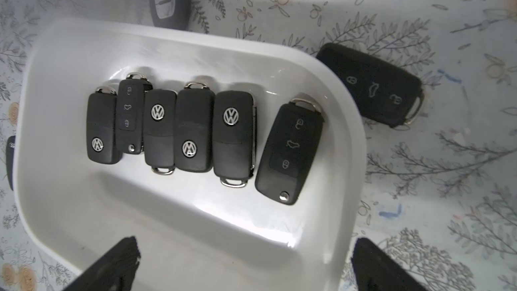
[INFO] the box seen at (42, 68) offset left or right of the jaws: left: 16.2 centimeters
[INFO] TCP advance needed to reach the box seen at (42, 68): 11.3 centimeters
[INFO] Up or down in image to aim the jaws at the box seen at (42, 68): up
